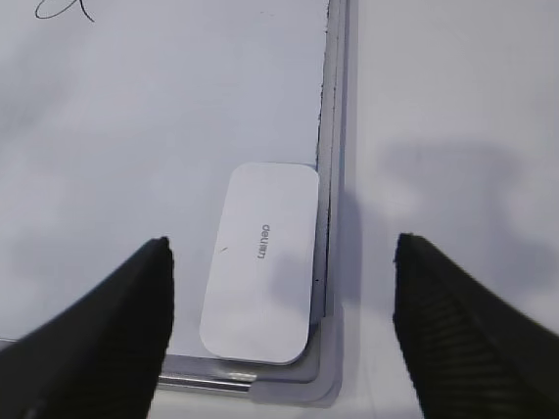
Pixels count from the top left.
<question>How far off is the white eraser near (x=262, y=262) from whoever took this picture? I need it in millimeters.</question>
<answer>292 millimeters</answer>
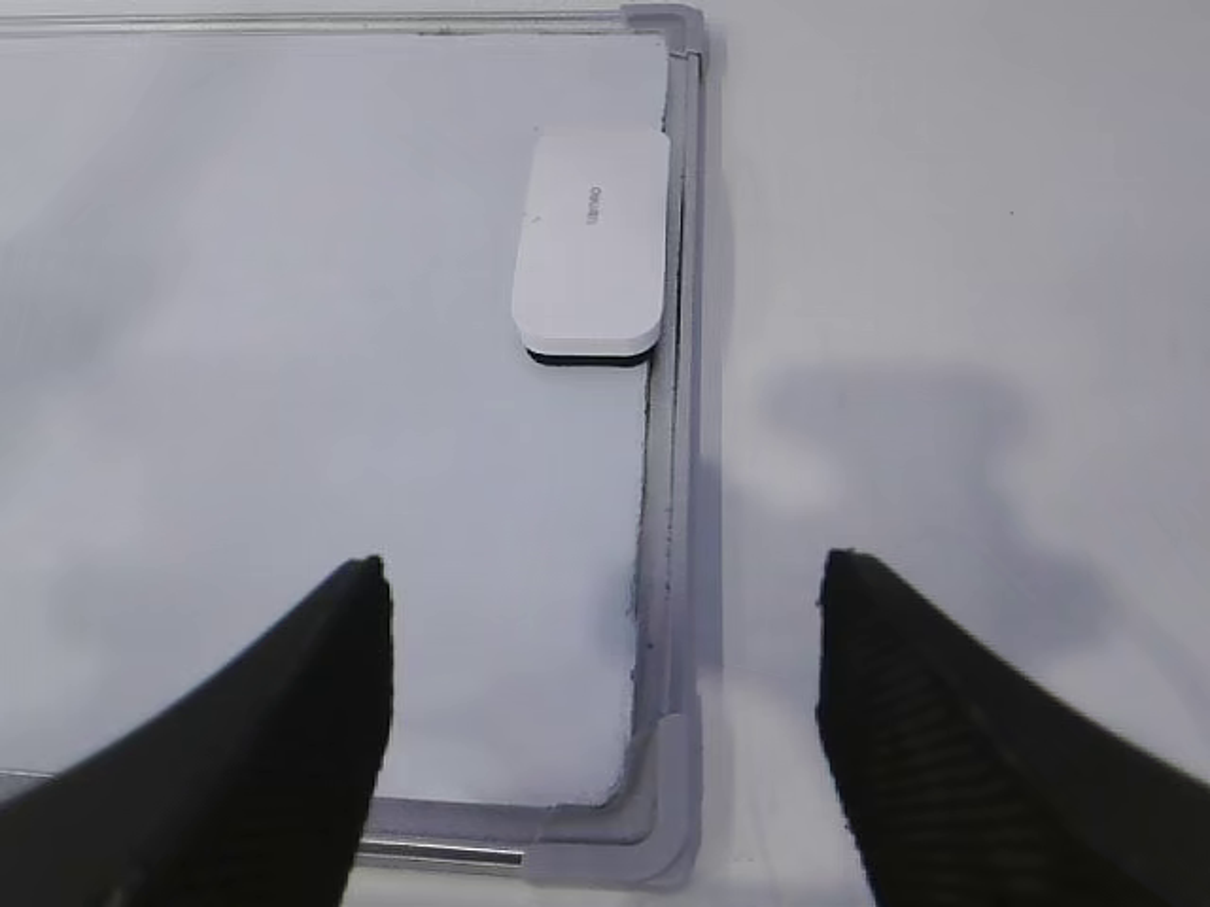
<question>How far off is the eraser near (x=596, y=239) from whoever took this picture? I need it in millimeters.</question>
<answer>388 millimeters</answer>
